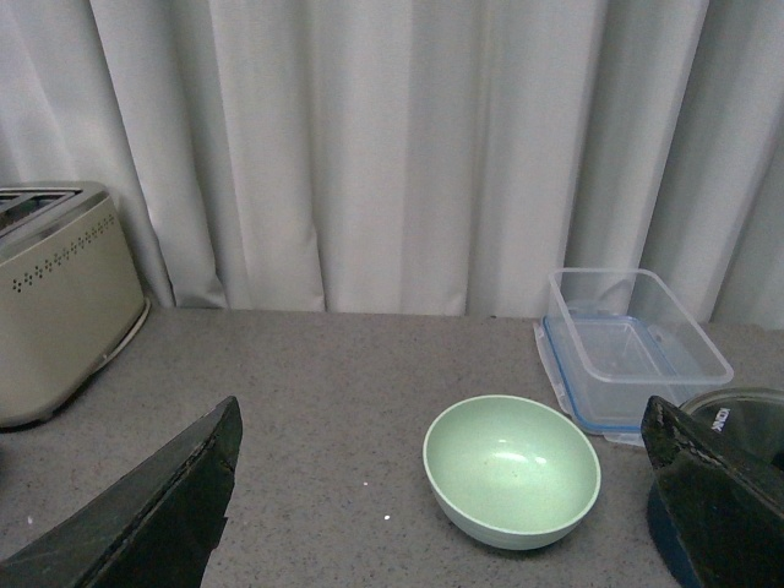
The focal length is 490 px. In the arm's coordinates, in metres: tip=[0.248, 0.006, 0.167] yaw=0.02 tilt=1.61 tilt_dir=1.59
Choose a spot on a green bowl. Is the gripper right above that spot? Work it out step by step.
Green bowl: pixel (512, 472)
Spot straight below the gripper: below the image
Offset right in the image ≈ 0.089 m
Offset up in the image ≈ 0.229 m
Image right, in the arm's axes = (cos(yaw), sin(yaw)) = (cos(0.02), sin(0.02)) = (1.000, 0.020)
Image up, in the arm's axes = (-sin(yaw), cos(yaw)) = (-0.020, 1.000)
Move = offset right × image right + offset up × image up = 0.089 × (1.000, 0.020) + 0.229 × (-0.020, 1.000) = (0.084, 0.231) m
Goal = tip + move = (0.248, 0.006) + (0.084, 0.231) = (0.332, 0.237) m
Distance to move = √(0.084² + 0.231²) = 0.246 m
Lined up (within 0.02 m)? 0.246 ≥ 0.02, so no
